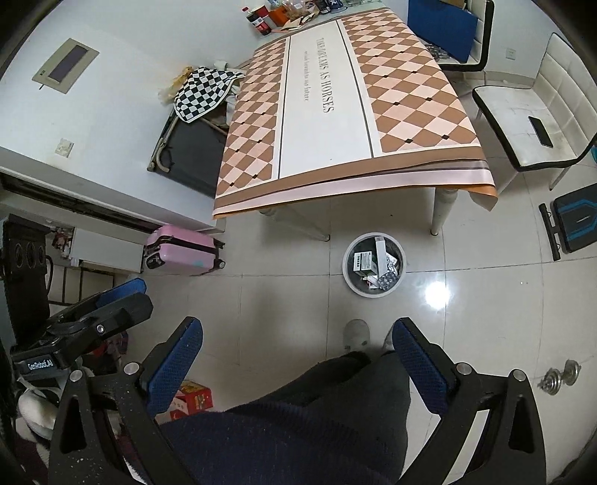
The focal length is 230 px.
Tell me if the spot at (446,124) is farther away than the spot at (285,284).
Answer: No
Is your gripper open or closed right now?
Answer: It's open
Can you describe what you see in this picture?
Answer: A person stands on a shiny tiled floor facing a table with a brown checkered cloth, with a white container of items on the floor, pale padded chairs to the right, a pink suitcase to the left and black gripper parts with blue pads in the foreground.
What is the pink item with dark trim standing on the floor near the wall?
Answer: Suitcase
What's the distance from my viewpoint to the pink suitcase @ (179,250) (m)?
Answer: 1.204 metres
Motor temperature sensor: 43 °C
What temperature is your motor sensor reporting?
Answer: My motor temperature sensor reads 43 °C.
